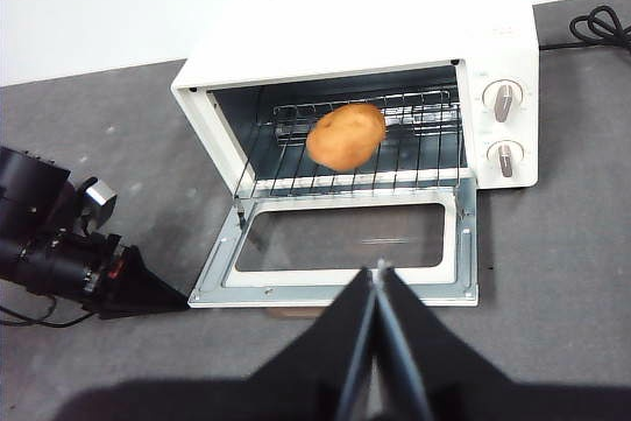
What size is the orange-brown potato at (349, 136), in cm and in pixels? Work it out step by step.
Physical size ≈ 8.6 cm
Endpoints: (310, 156), (383, 119)
Size in the image = sqrt((383 - 310)^2 + (156 - 119)^2) = 82 px
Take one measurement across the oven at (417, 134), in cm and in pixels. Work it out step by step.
Physical size ≈ 35.6 cm
Endpoints: (205, 147), (536, 127)
Size in the image = sqrt((536 - 205)^2 + (147 - 127)^2) = 332 px
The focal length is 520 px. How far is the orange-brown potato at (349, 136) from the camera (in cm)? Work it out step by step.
Distance from the camera = focal length * physical size / size in the image = 520 * 8.6 / 82 = 54.5 cm
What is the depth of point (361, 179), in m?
0.601
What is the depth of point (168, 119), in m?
0.846
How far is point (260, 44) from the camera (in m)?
0.545
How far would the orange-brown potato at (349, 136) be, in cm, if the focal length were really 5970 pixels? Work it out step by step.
Distance from the camera = focal length * physical size / size in the image = 5970 * 8.6 / 82 = 626.1 cm
